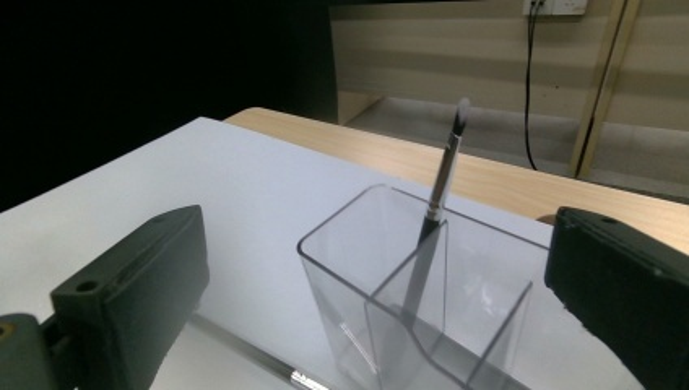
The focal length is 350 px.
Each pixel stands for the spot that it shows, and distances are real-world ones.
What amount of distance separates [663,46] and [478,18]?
1.746 ft

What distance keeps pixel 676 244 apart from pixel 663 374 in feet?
0.945

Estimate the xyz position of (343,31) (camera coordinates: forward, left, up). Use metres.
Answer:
(1.580, 0.000, 0.729)

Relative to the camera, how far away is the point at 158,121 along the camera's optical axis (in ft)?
2.819

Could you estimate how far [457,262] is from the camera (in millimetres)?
172

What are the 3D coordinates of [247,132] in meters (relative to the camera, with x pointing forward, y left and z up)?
(0.510, 0.139, 0.089)

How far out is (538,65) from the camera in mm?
1205

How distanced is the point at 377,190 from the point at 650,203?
0.284m

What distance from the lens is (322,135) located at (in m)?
0.517

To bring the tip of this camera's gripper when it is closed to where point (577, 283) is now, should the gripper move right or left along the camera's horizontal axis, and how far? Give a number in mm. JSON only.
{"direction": "right", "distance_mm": 44}

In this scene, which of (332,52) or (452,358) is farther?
(332,52)

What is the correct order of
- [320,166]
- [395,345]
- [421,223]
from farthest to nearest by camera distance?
[320,166] > [421,223] > [395,345]

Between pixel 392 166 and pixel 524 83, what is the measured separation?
3.550 feet

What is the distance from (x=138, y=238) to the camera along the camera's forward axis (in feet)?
0.234

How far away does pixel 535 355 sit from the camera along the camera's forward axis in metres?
0.165

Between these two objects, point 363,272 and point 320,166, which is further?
point 320,166

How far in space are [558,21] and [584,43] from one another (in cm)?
10.5

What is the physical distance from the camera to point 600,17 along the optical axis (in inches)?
41.20

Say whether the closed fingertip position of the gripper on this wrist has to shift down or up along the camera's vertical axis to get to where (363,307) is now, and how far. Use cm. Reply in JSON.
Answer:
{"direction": "down", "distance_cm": 3.8}

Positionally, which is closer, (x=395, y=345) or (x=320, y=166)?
(x=395, y=345)

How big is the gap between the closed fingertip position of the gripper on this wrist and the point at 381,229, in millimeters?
83

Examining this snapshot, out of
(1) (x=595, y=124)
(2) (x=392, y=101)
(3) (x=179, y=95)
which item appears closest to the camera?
(3) (x=179, y=95)

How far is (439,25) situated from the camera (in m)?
1.321

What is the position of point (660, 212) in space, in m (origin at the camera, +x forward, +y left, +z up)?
(0.300, -0.272, -0.015)

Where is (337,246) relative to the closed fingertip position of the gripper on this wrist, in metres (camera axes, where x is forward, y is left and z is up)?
(0.063, 0.012, -0.019)

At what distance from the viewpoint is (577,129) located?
1.351m

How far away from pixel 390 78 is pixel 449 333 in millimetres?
1492
